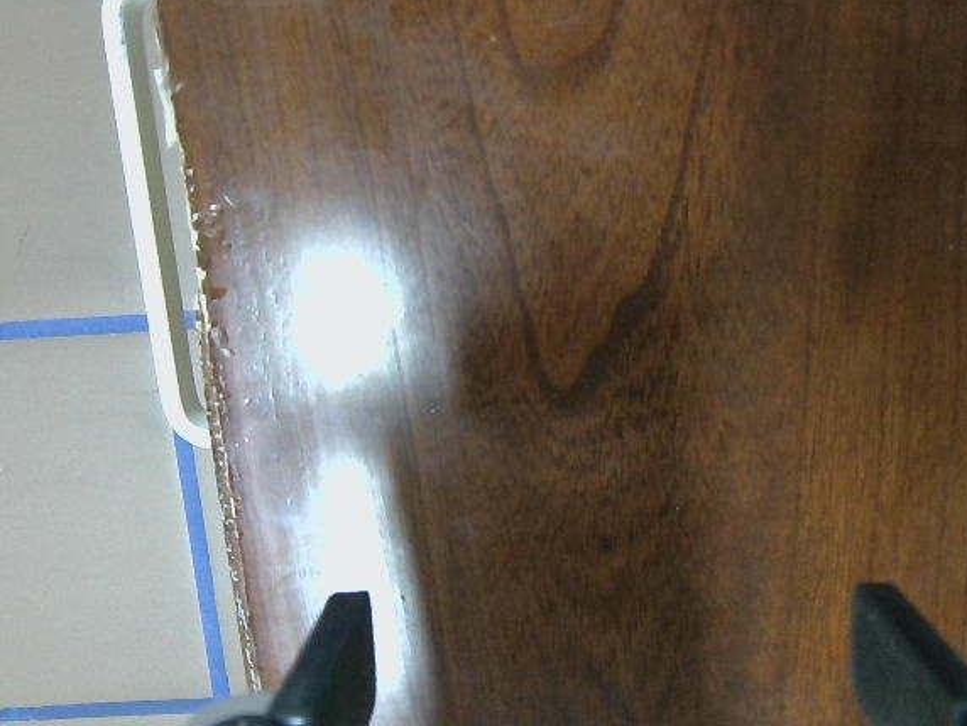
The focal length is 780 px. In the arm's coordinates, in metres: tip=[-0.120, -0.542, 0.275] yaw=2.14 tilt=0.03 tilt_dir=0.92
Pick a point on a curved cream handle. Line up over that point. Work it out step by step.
Curved cream handle: pixel (125, 5)
Spot straight below the gripper: (586, 483)
Error right in the picture ≈ -0.147 m
Error up in the picture ≈ 0.150 m
Picture right, in the arm's axes = (cos(yaw), sin(yaw)) = (cos(2.14), sin(2.14)) = (-0.539, 0.842)
Picture up, in the arm's axes = (-sin(yaw), cos(yaw)) = (-0.842, -0.539)
Move = error right × picture right + error up × picture up = -0.147 × (-0.539, 0.842) + 0.150 × (-0.842, -0.539) = (-0.047, -0.205) m
New position = tip + move = (-0.120, -0.542) + (-0.047, -0.205) = (-0.167, -0.747) m
Distance to move = √((-0.047)² + (-0.205)²) = 0.210 m
Lined up already (within 0.02 m)? 0.210 ≥ 0.02, so no
